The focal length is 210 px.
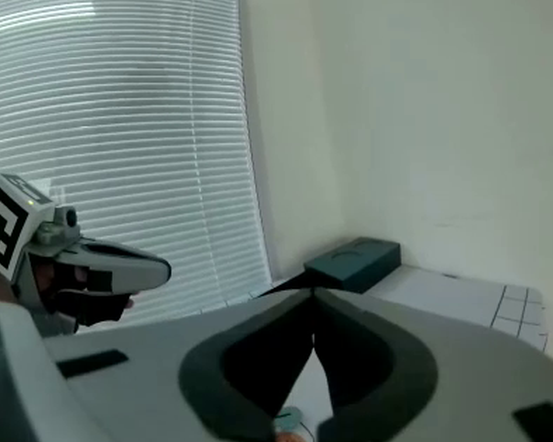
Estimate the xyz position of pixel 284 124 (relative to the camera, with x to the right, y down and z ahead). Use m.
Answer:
(0.018, -0.309, 0.636)

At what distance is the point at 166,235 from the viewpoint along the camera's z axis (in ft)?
1.831

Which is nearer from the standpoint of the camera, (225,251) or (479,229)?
(479,229)

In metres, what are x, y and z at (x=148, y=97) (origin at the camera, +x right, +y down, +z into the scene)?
(-0.367, -0.321, 0.494)

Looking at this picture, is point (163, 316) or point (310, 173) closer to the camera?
point (163, 316)

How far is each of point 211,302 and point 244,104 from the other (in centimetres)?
58.9

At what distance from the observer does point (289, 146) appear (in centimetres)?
65.1

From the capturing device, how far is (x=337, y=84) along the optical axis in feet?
1.989

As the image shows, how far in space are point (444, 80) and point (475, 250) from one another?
0.396 meters

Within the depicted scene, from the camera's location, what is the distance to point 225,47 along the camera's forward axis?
0.545 meters

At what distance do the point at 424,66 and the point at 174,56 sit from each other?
2.257 ft

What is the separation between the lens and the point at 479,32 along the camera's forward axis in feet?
0.659

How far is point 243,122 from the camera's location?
60.2cm

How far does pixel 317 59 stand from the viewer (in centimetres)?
65.6

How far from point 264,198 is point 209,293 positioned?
32.0 centimetres

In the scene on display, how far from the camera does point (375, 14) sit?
39.2 centimetres

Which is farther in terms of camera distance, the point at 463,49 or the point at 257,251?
the point at 257,251

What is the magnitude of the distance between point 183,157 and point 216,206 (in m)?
0.164

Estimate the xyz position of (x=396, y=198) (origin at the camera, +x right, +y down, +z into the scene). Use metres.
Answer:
(0.328, -0.056, 0.521)

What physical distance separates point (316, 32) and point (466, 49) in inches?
23.41

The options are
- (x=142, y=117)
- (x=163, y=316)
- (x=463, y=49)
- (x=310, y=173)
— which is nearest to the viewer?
(x=463, y=49)

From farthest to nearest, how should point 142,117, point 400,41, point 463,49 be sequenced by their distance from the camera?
point 142,117 → point 400,41 → point 463,49

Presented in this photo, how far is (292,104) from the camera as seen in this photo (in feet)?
2.100
